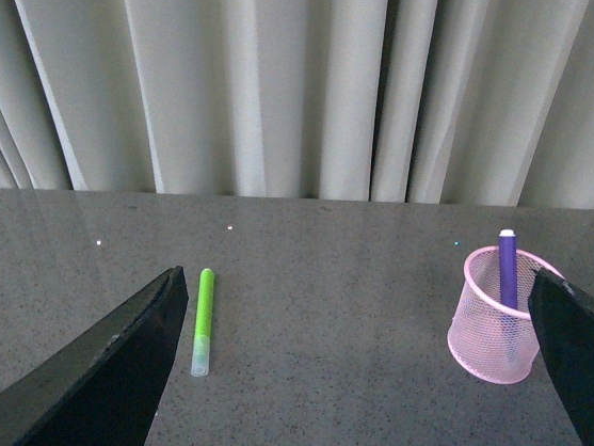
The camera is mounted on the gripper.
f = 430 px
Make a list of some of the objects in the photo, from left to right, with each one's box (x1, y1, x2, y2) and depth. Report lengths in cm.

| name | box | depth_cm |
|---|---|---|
| green marker | [191, 269, 214, 377] | 38.5 |
| pink mesh pen holder | [448, 246, 562, 384] | 37.0 |
| purple marker | [499, 229, 517, 309] | 39.3 |

